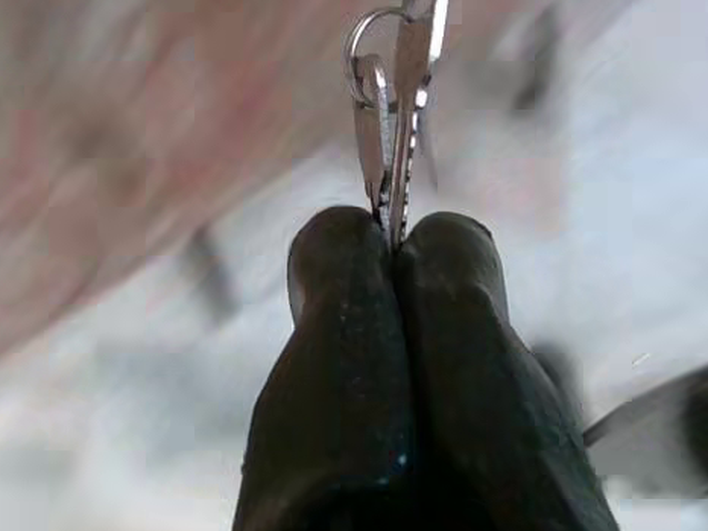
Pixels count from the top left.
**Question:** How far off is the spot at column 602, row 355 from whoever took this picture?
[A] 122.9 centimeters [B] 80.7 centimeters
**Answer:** [B] 80.7 centimeters

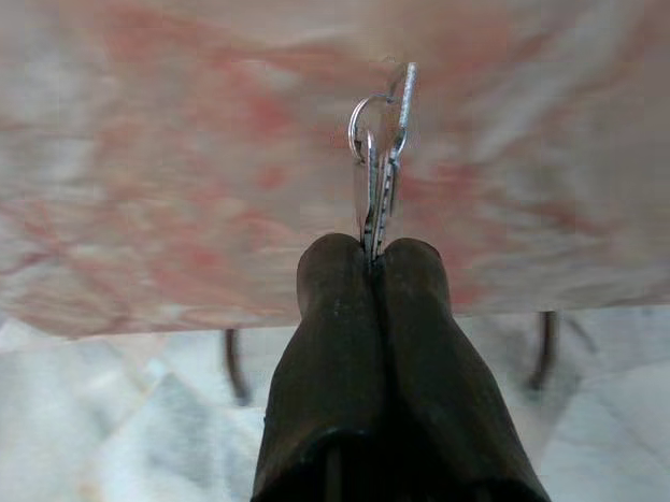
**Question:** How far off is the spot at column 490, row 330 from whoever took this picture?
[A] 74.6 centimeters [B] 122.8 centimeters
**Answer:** [A] 74.6 centimeters

